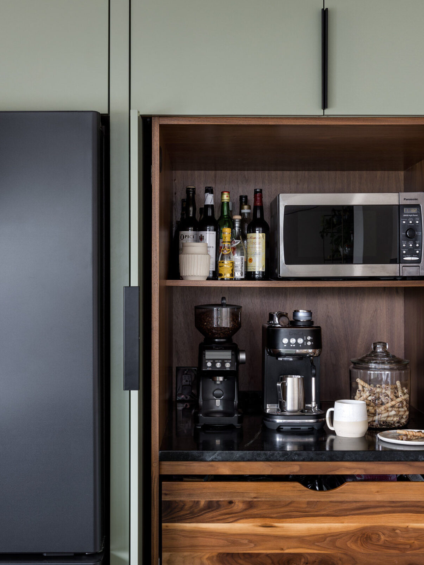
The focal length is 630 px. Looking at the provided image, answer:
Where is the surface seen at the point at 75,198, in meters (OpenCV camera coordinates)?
(-0.35, -0.21, 1.59)

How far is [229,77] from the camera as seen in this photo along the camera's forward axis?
168cm

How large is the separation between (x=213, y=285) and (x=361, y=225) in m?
0.53

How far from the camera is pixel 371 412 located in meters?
2.02

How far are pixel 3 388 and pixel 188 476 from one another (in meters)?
0.56

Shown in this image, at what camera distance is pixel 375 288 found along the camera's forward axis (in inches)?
93.2

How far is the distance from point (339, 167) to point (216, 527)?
132 centimetres

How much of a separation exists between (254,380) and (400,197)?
2.78ft

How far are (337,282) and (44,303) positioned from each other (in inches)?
35.6

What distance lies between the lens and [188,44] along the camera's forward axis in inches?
65.9

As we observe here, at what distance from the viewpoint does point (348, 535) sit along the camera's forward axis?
1.71 m

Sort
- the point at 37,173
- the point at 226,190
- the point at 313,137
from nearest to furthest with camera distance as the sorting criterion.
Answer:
the point at 37,173 → the point at 313,137 → the point at 226,190

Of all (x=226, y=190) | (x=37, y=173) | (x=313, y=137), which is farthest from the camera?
(x=226, y=190)

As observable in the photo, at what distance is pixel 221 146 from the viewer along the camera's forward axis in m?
1.99

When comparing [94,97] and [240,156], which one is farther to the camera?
[240,156]

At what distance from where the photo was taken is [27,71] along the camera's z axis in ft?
5.47

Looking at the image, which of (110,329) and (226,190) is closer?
(110,329)

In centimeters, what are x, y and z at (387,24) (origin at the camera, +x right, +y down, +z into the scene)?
(48, -70, 169)

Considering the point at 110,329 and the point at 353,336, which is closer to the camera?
the point at 110,329

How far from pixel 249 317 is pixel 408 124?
95cm

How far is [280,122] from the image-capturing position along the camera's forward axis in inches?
67.6

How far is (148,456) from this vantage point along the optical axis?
182 centimetres

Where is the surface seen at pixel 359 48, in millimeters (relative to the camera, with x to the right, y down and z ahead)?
(401, -637, 1687)
